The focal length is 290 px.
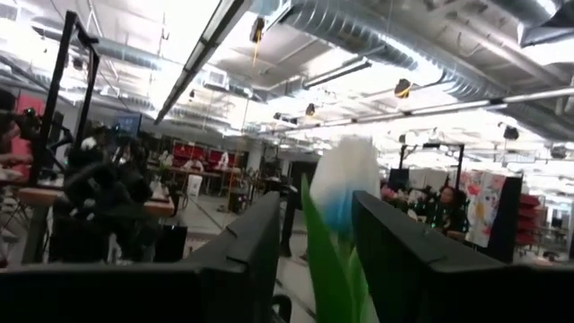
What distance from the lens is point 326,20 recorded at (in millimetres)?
2752

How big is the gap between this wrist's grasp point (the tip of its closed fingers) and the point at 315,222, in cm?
1.4

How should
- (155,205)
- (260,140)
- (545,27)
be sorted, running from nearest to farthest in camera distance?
(155,205) → (545,27) → (260,140)

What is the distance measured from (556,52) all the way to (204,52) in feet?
10.422

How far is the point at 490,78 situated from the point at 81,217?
173.86 inches

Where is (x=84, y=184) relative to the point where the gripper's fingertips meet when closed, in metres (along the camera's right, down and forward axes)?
(-0.296, 0.018, 0.302)

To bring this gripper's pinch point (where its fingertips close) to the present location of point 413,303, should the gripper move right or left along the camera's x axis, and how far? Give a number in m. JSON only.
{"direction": "right", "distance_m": 0.019}

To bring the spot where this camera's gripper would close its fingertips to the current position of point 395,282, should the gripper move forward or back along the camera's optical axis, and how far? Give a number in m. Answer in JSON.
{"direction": "back", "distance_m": 0.034}

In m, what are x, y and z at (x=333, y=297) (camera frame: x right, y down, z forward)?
(0.019, 0.054, 0.114)

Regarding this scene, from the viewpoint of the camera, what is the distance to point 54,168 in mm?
1794

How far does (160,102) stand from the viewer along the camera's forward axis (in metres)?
5.028

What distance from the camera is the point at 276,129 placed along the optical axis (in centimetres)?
525.1

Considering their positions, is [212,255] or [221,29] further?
[221,29]

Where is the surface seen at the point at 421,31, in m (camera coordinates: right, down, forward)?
(1.458, -1.372, 3.127)

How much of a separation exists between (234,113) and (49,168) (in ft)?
11.840

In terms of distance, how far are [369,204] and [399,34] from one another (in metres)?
3.427

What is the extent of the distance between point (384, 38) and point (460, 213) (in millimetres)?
2097

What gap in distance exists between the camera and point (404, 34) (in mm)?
3062

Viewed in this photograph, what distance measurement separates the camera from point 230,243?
0.068 m

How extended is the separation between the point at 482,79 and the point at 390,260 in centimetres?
430.0

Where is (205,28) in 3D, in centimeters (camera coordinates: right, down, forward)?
(-72.2, -117.8, 261.8)

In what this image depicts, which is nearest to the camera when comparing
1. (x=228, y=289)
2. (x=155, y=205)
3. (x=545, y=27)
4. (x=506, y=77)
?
(x=228, y=289)

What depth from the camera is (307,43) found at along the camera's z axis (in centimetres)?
368.2

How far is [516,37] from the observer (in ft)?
9.558

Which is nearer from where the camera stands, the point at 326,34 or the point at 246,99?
the point at 326,34

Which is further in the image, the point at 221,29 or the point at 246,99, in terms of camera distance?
the point at 246,99

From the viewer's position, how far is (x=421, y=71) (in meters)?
3.417
